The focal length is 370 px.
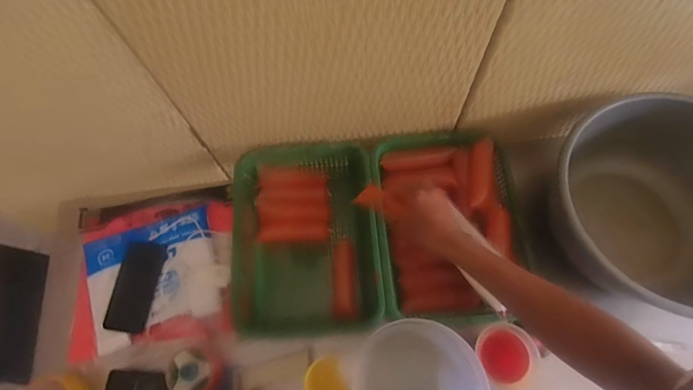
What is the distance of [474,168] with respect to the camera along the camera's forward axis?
71.8 cm

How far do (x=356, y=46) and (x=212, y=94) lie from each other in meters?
0.25

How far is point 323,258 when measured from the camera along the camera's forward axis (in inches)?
29.25

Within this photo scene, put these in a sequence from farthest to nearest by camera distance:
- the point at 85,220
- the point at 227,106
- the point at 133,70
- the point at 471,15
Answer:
the point at 85,220 → the point at 227,106 → the point at 133,70 → the point at 471,15

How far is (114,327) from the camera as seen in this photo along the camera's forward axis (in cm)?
69.2

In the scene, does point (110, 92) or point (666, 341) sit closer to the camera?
point (110, 92)

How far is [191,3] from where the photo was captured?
456 mm

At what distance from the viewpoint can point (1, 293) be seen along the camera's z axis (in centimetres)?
90.7

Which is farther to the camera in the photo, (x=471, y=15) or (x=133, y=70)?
(x=133, y=70)

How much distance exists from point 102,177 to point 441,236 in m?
0.69

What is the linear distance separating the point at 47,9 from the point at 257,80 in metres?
0.27

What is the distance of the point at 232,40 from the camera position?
20.20 inches

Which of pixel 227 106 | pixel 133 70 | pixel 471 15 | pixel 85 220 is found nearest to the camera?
pixel 471 15

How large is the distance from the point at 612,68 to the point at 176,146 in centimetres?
79.5

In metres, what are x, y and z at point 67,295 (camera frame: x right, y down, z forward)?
(-0.573, 0.207, 0.769)

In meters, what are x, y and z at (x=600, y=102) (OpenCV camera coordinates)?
(0.476, -0.173, 0.702)

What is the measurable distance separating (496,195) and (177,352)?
652 mm

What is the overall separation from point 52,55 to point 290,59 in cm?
33.2

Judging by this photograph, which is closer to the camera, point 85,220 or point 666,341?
point 666,341

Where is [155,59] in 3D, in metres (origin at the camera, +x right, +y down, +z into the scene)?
(-0.277, -0.196, 0.541)

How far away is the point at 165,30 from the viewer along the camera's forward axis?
1.607ft

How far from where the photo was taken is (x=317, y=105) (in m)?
0.66

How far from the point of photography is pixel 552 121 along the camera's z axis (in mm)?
758
